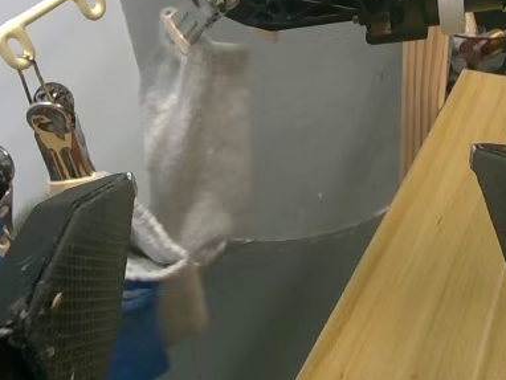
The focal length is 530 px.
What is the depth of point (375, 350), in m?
0.331
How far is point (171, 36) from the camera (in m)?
0.269
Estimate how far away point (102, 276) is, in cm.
8.7
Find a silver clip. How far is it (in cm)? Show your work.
Position in the image: (50, 115)
Opposite edges: (36, 138), (79, 125)
Size in the image = sqrt((79 - 36)**2 + (138 - 125)**2) = 45 px
Physical size ~ 1.6 cm
Distance = focal length * physical size / size in the image = 530 * 1.6 / 45 = 18.8 cm
